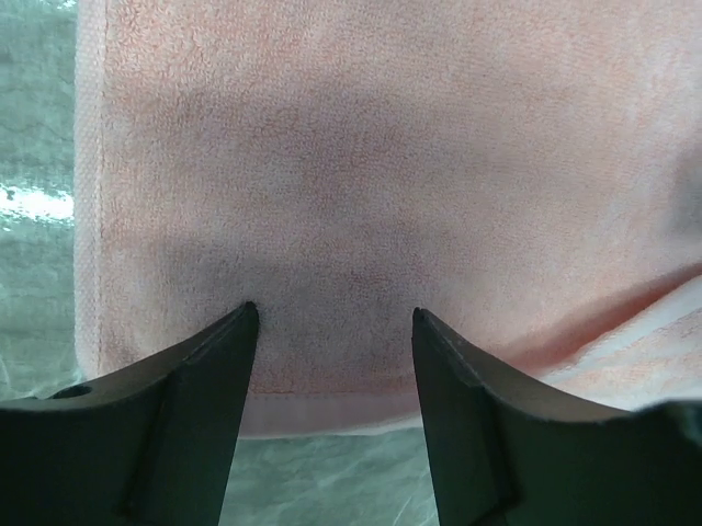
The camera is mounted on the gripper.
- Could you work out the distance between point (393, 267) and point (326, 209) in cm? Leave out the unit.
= 3.4
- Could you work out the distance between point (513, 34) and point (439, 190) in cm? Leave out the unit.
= 5.4
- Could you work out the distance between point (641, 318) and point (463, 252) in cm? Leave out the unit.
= 9.8
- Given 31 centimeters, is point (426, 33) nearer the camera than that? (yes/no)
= yes
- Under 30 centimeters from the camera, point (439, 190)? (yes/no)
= yes
